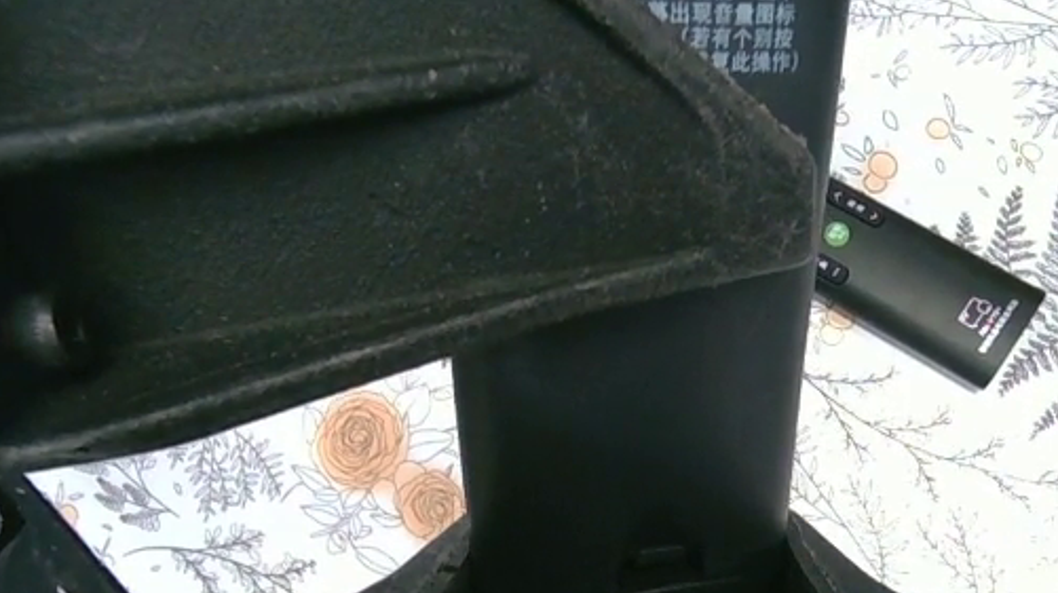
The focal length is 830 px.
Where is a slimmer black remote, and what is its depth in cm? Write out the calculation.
Position in the image: (947, 307)
Opposite edges: (883, 336), (939, 236)
Apparent span = √((939 - 883)² + (336 - 236)²) = 115 px
Real span ≈ 3.9 cm
Depth = focal length × real span / apparent span = 830 × 3.9 / 115 = 28.1 cm
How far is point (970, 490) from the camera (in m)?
0.29
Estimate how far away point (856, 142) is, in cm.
31.0
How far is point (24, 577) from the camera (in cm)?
35.4
